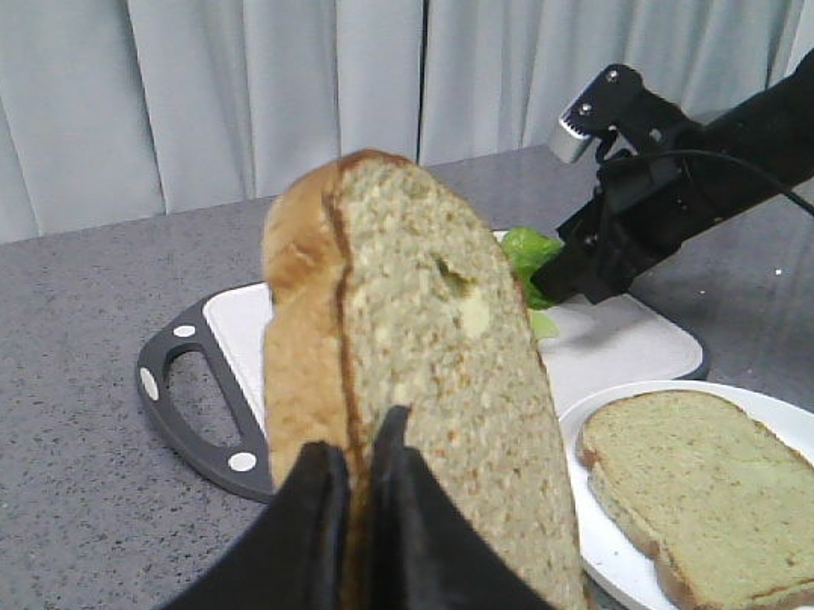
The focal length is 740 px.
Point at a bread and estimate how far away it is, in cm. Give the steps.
Location: (740, 524)
Edge pixels: (645, 394), (799, 605)
Span in pixels = √((799 - 645)² + (605 - 394)²) = 261 px
True span ≈ 13.5 cm
Distance from the camera = focal length × true span / span in pixels = 740 × 13.5 / 261 = 38.3 cm
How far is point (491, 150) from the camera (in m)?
0.864
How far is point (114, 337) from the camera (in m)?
0.540
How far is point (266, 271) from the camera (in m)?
0.145
